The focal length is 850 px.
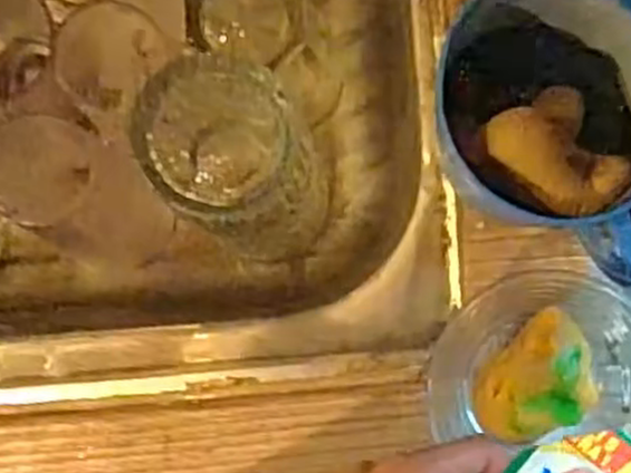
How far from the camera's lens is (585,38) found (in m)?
0.43

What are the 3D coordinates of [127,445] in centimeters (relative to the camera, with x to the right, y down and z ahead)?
(-9.7, 11.1, 45.7)

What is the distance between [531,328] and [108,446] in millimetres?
230

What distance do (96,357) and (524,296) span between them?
0.23 meters

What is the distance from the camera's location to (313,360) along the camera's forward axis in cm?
46.7

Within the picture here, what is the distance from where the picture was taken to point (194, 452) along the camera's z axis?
1.494 ft

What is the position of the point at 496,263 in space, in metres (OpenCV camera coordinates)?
(0.100, 0.015, 0.459)

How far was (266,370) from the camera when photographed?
0.47 metres

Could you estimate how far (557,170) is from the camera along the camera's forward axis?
366 mm

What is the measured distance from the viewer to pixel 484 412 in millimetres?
420

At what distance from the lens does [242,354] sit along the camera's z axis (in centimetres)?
46.9

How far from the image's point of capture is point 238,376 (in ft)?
1.53

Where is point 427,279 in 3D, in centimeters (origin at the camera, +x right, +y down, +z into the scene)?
(6.2, 2.4, 46.4)

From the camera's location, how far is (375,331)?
466 millimetres
